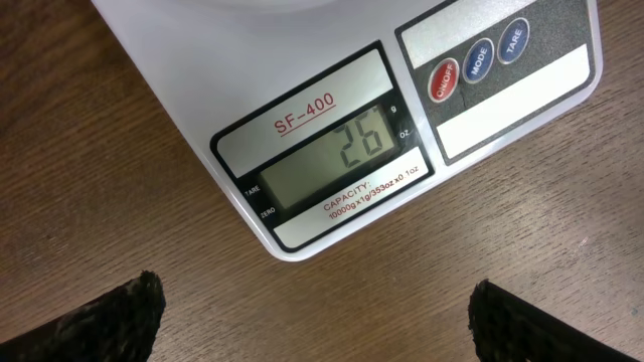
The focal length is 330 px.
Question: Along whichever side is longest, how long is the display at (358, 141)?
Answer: 4.9 cm

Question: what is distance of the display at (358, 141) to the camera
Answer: 12.1 cm

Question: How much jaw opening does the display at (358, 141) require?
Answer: 1.7 cm

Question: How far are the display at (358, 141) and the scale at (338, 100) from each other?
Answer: 1.7 cm

